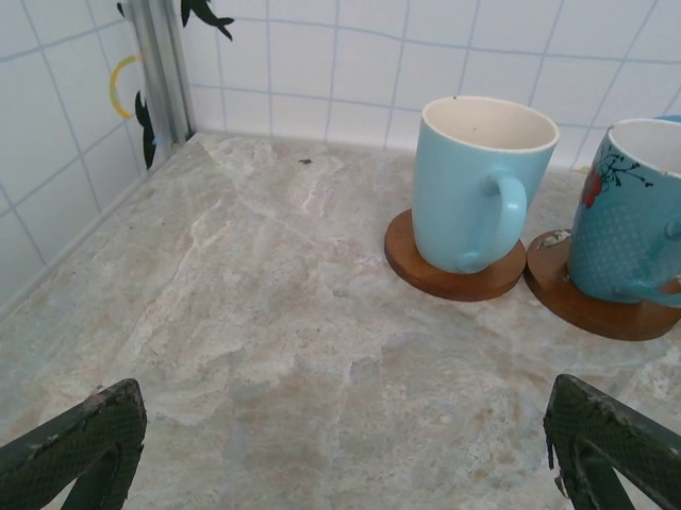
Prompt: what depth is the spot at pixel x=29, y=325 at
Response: 268 millimeters.

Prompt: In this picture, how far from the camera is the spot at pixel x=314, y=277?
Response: 312 millimeters.

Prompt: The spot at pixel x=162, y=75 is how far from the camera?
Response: 469 millimeters.

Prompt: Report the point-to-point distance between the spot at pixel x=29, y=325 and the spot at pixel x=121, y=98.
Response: 272 millimeters.

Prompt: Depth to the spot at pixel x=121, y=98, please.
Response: 436 millimeters.

